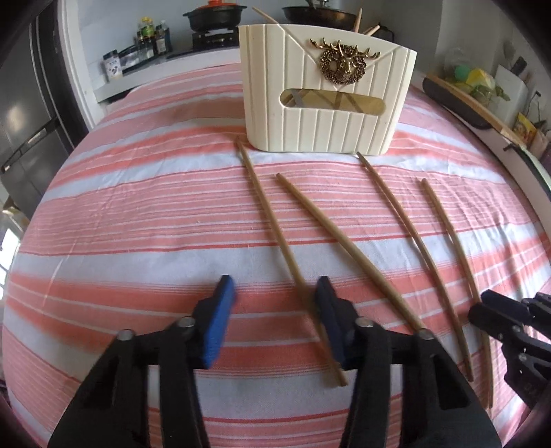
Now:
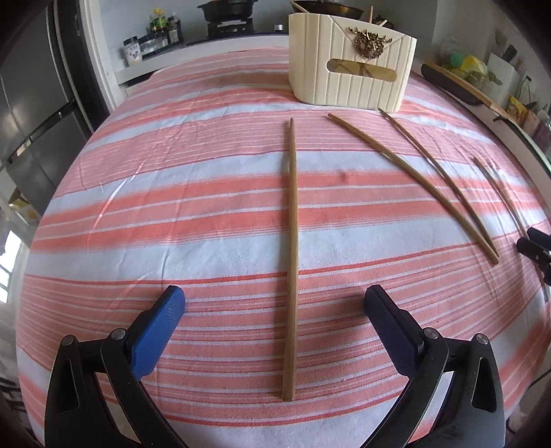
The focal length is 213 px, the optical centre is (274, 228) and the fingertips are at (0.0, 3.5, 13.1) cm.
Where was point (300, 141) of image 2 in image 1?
[223, 229]
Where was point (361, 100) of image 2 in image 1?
[333, 142]
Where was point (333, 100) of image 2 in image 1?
[293, 145]
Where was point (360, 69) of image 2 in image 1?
[336, 97]
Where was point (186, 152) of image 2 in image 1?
[109, 234]
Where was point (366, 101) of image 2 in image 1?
[340, 144]
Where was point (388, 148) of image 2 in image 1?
[349, 234]
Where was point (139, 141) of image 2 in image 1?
[80, 203]
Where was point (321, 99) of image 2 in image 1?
[276, 145]
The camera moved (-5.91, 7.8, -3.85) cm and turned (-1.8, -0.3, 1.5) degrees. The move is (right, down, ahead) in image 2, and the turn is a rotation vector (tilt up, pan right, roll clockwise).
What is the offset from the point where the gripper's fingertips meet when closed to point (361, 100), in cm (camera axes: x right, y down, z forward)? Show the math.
Same point in image 1: (333, 142)
Lens distortion: too large to triangulate
Depth ≈ 22.7 cm
Right of the camera ≈ 11.5 cm
Down from the camera ≈ -16.9 cm
Offset = (right, down, depth) − fingertips = (11.5, -16.9, 22.7) − (0.0, 3.5, 13.1) = (11.5, -20.4, 9.6) cm
Is that point where the fingertips would close? no
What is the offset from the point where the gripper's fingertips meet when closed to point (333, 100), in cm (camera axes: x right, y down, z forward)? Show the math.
Same point in image 1: (293, 145)
Lens distortion: too large to triangulate
Depth ≈ 23.1 cm
Right of the camera ≈ 7.7 cm
Down from the camera ≈ -16.5 cm
Offset = (right, down, depth) − fingertips = (7.7, -16.5, 23.1) − (0.0, 3.5, 13.1) = (7.7, -20.0, 10.0) cm
Is that point where the fingertips would close? no
